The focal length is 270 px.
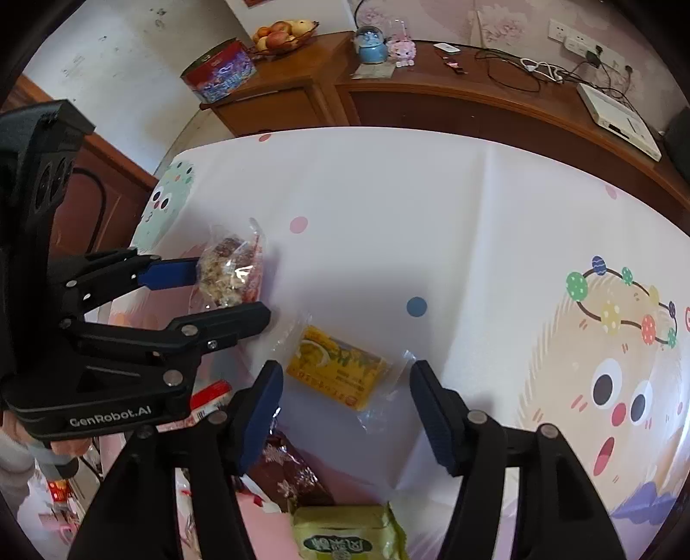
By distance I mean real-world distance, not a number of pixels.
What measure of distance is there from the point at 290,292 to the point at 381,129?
5.25 inches

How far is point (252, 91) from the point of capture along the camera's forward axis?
23.05 inches

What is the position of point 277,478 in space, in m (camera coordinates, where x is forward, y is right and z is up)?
(0.114, -0.037, -0.098)

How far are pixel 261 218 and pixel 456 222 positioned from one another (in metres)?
0.13

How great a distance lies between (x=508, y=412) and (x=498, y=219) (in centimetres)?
10.4

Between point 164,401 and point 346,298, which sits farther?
point 346,298

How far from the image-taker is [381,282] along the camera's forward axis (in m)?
0.14

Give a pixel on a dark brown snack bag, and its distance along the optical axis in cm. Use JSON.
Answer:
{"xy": [289, 470], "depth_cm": 11.4}

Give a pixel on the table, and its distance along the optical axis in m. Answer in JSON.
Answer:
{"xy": [388, 181], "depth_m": 0.151}

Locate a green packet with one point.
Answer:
(345, 534)

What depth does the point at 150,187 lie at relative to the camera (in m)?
1.34

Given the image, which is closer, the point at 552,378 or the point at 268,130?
the point at 552,378

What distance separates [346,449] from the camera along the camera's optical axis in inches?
4.74

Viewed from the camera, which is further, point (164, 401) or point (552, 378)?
point (552, 378)

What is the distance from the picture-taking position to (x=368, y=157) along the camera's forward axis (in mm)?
160

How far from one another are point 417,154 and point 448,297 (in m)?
0.10

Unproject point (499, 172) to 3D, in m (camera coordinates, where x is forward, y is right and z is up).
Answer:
(0.132, 0.097, 0.078)

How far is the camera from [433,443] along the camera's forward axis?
81 mm

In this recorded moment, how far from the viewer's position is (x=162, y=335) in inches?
3.31

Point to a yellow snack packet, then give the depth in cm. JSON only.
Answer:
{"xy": [337, 371], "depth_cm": 12.7}

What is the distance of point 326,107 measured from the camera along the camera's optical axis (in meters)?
0.65
